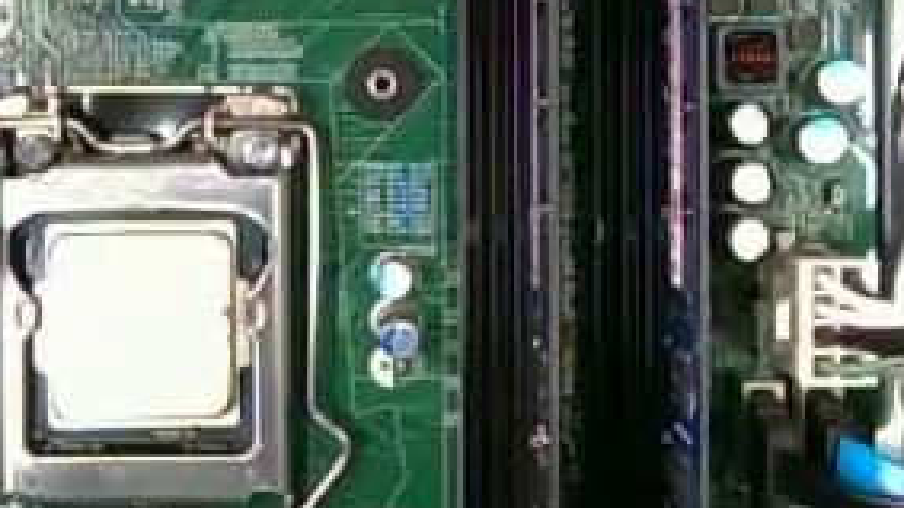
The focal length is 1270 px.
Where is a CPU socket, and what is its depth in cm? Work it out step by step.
Position in the image: (151, 206)
Edges: (1, 311), (298, 311)
Size in pixels = 298 - 1 = 297 px
Physical size ≈ 4.7 cm
Depth = focal length * physical size / size in pixels = 1270 * 4.7 / 297 = 20.1 cm
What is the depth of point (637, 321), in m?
0.199
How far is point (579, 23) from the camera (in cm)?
20.1
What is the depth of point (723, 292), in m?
0.202
